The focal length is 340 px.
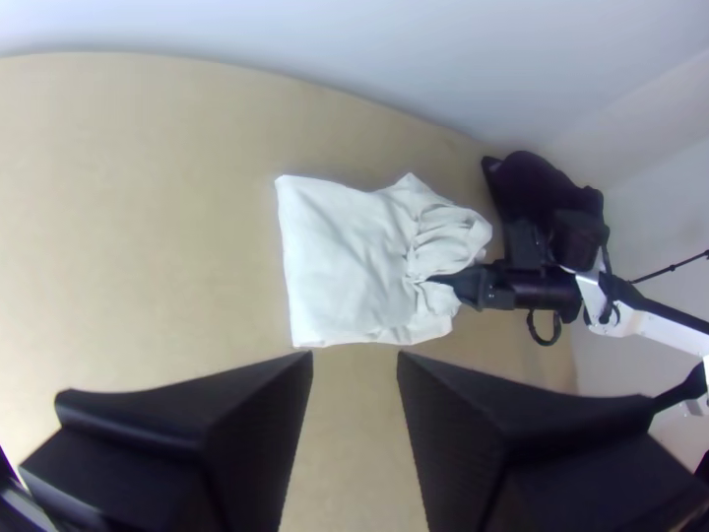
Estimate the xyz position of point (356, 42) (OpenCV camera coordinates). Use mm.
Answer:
(5, -401, 516)

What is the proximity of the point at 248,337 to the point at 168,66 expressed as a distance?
0.357 m

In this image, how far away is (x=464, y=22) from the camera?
48.9 centimetres

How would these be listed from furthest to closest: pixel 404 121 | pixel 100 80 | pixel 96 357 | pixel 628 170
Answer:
pixel 628 170 → pixel 404 121 → pixel 100 80 → pixel 96 357

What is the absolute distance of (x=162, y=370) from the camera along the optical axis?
0.791 feet

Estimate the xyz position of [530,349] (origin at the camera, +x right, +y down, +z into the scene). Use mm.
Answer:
(337, 158, 576)

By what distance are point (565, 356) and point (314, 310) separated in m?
0.666

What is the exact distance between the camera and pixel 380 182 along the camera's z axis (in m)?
0.478

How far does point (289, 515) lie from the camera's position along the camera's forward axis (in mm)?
250

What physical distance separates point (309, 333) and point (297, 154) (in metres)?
0.225

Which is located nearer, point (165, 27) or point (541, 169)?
point (165, 27)

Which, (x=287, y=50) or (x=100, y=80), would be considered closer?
(x=100, y=80)

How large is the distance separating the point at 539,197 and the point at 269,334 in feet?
1.875

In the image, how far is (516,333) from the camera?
56.3cm

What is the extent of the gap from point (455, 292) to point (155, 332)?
316mm

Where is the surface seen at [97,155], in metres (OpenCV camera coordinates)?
(-0.258, -0.113, 0.257)

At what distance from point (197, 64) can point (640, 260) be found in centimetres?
196.1

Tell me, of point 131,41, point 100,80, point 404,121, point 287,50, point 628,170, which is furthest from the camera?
point 628,170

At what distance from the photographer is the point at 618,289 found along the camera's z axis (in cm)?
33.0

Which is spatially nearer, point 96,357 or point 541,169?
point 96,357

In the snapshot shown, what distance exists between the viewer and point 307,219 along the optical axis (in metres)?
0.356

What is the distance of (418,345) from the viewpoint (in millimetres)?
412

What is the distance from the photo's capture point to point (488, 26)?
498 mm
